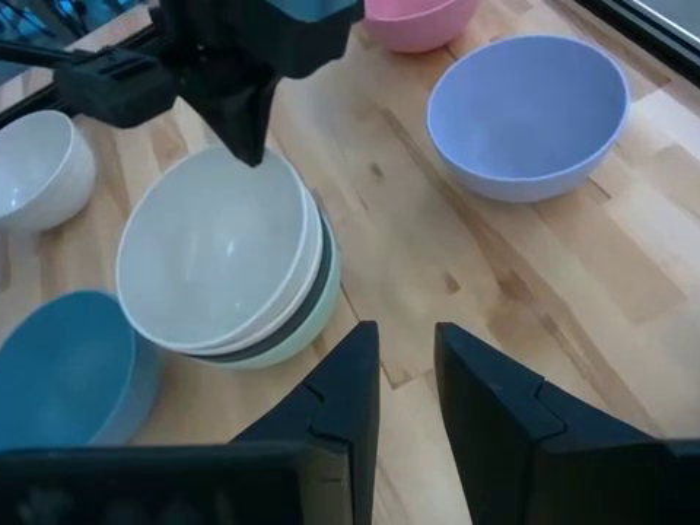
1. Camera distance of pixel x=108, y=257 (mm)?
approx. 525 millimetres
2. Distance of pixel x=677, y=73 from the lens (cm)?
approx. 41.0 centimetres
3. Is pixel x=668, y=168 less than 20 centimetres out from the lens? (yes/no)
no
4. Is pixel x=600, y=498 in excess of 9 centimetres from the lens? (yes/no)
no
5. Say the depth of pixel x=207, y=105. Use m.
approx. 0.291 metres
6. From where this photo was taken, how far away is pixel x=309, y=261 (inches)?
approx. 12.6 inches
